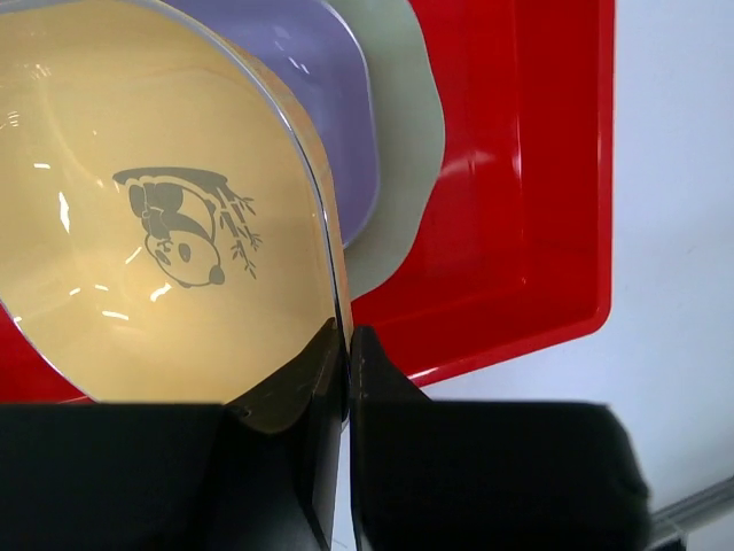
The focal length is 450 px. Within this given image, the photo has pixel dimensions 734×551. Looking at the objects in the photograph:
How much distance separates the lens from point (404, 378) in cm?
9.5

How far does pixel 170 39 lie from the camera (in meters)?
0.119

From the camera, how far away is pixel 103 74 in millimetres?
126

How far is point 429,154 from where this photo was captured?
0.269m

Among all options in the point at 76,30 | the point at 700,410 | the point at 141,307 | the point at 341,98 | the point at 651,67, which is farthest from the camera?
the point at 700,410

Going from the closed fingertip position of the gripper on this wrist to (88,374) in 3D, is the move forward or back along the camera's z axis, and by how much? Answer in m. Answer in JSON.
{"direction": "forward", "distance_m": 0.023}

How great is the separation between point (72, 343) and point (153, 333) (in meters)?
0.032

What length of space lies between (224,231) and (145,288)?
4.1 cm

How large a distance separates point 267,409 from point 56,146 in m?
0.119

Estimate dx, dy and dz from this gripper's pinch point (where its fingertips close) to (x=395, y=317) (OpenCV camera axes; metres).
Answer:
(0.028, 0.012, 0.200)

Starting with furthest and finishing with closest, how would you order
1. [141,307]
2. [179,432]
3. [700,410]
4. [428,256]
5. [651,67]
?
[700,410], [651,67], [428,256], [141,307], [179,432]

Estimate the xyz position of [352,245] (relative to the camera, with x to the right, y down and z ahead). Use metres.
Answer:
(-0.008, -0.020, 0.267)

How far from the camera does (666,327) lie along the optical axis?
0.463 meters

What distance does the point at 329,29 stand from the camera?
9.40 inches

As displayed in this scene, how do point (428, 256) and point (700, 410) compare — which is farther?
point (700, 410)

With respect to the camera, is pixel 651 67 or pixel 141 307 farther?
pixel 651 67

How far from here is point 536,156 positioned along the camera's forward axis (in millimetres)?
337

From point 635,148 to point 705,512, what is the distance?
482mm

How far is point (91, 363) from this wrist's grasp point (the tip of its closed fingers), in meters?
0.104

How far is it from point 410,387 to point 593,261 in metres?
0.270

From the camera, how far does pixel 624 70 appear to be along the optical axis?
37.5 cm

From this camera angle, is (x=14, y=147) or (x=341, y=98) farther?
(x=341, y=98)

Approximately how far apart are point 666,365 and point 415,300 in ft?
1.039

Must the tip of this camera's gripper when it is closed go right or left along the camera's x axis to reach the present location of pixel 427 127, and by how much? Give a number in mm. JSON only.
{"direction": "right", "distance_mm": 42}

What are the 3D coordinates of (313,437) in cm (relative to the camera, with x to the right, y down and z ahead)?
(-0.8, 2.5, 7.1)

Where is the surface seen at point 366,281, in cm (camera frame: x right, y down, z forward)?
(0.0, 0.1, 27.0)

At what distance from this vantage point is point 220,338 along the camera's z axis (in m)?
0.166
